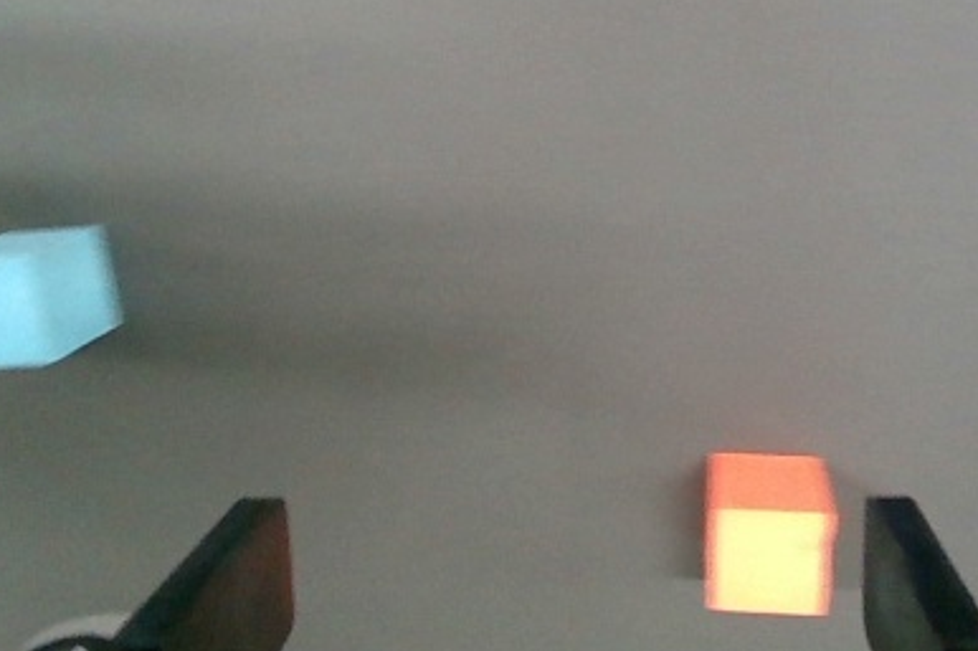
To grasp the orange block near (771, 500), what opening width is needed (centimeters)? 6.7 cm
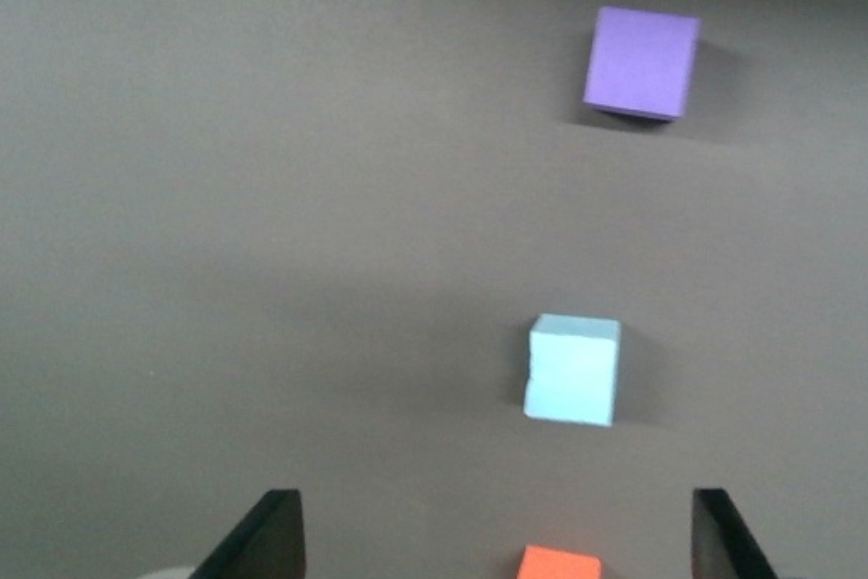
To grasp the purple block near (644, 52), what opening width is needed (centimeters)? 6.4 cm
